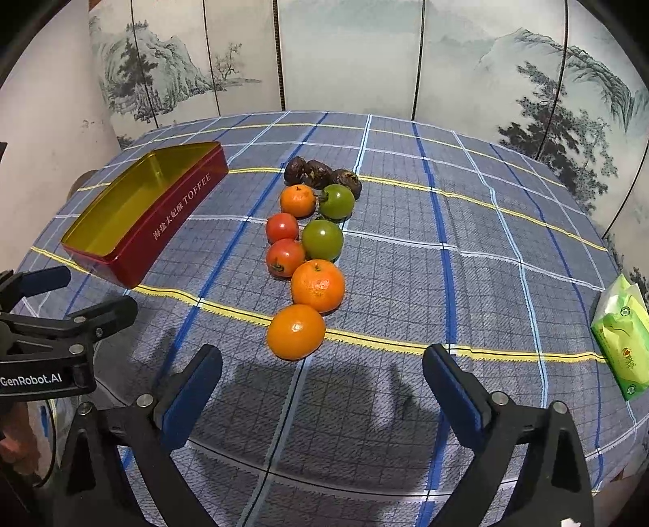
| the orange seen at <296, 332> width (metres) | 0.039 |
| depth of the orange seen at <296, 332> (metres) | 0.150 |
